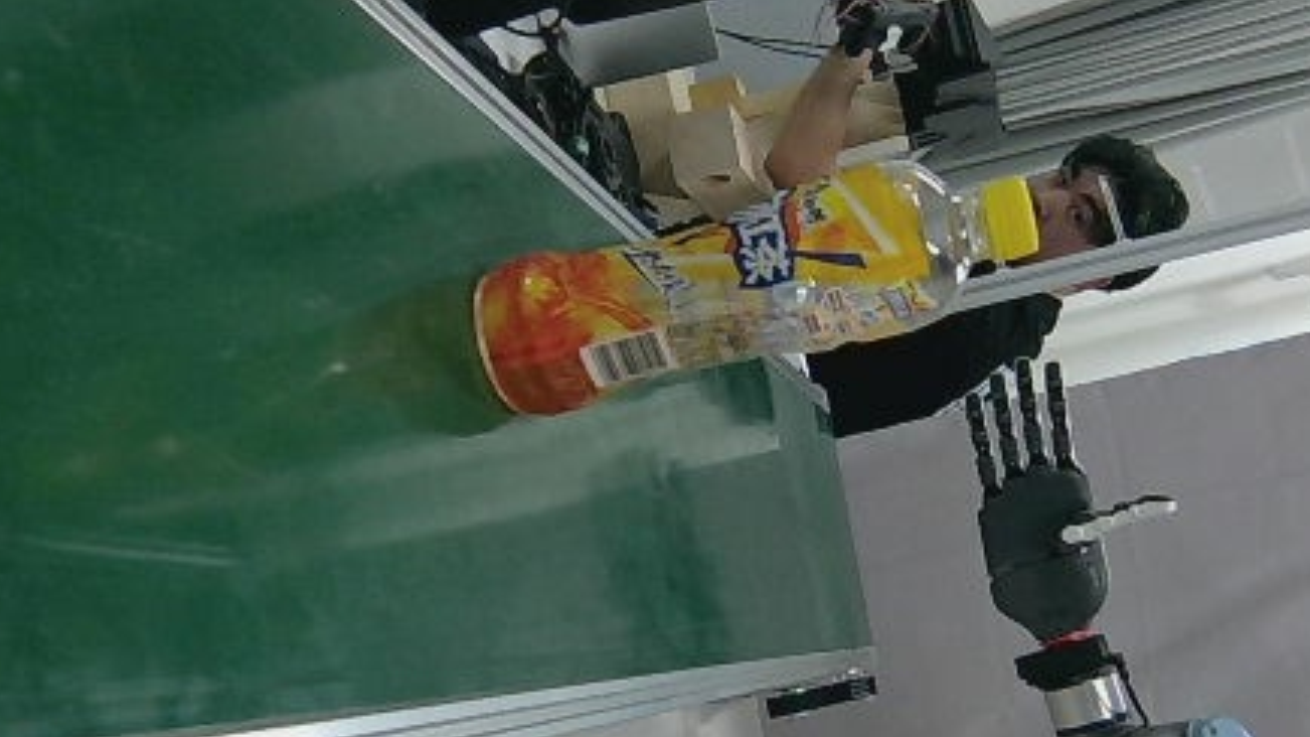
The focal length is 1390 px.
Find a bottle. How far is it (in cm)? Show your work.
Location: (849, 258)
Endpoints: (482, 349), (1032, 211)
Apparent size = √((1032 − 482)² + (349 − 211)²) = 567 px
Real size ≈ 22.6 cm
Depth = focal length × real size ÷ apparent size = 1390 × 22.6 ÷ 567 = 55.4 cm
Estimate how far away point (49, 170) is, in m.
0.30
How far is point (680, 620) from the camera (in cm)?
74.7
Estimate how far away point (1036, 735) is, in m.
1.66
